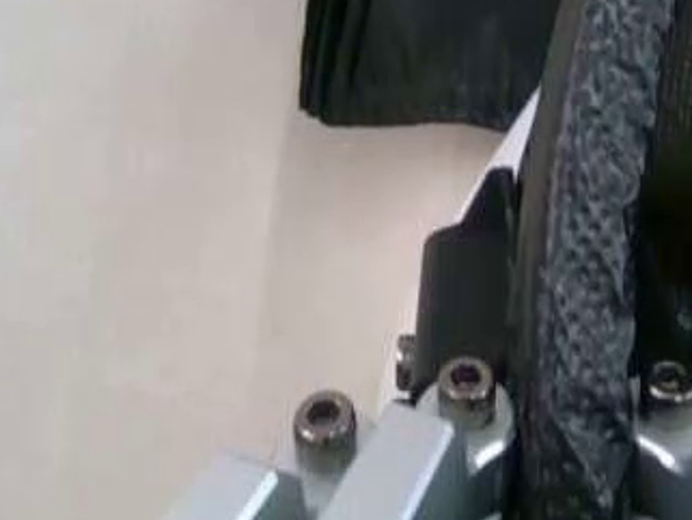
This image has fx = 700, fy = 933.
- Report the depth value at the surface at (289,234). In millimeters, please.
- 461 mm
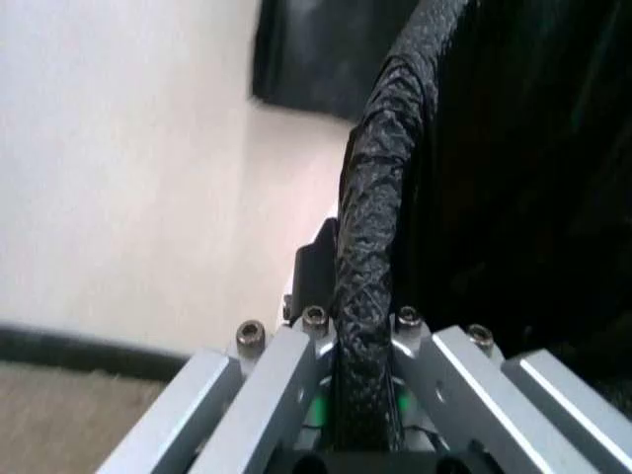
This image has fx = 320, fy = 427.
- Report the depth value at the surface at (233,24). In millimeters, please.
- 363 mm
